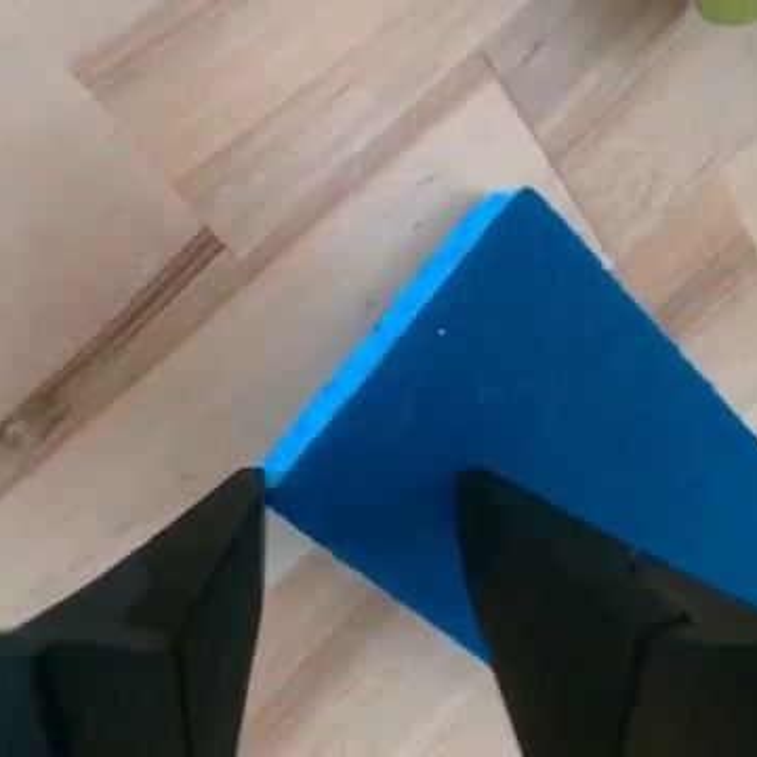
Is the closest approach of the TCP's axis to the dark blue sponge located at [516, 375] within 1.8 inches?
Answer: yes
